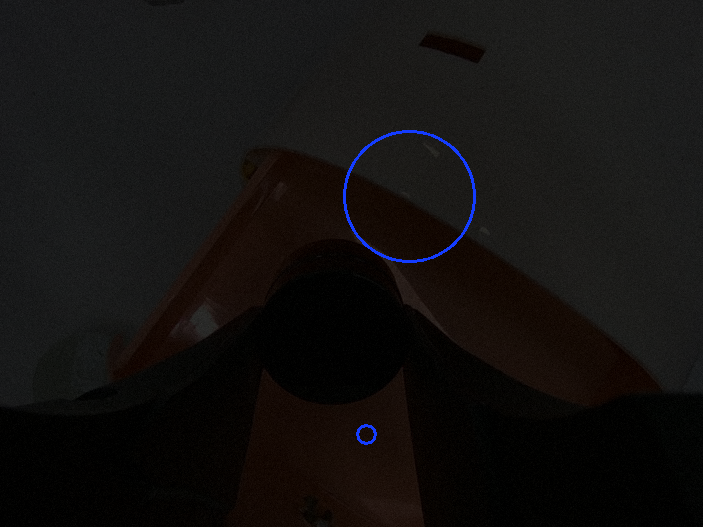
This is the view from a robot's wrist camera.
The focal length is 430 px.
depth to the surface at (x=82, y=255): 14 inches
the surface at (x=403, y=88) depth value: 6 inches
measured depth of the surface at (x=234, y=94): 15 inches
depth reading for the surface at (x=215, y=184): 14 inches
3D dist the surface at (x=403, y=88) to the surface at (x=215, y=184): 10 inches
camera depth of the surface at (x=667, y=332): 5 inches
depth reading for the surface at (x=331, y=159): 5 inches
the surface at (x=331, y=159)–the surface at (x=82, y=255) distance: 12 inches
